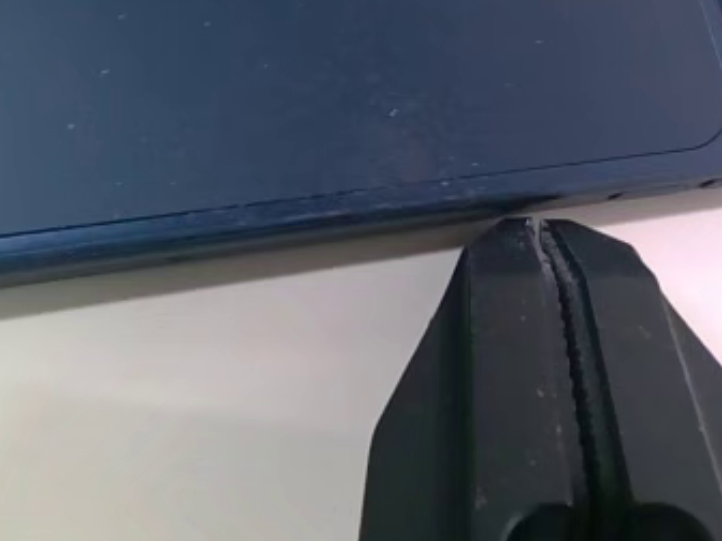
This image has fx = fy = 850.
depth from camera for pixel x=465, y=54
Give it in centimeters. I'd say 9.6cm.
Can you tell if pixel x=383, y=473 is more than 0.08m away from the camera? no
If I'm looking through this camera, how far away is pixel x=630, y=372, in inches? 2.6in.
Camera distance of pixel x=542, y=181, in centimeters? Somewhere near 9.4cm.
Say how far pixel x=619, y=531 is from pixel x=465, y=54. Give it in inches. Around 2.3in, point to point.
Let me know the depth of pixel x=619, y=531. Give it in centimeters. It's 5.8cm away.
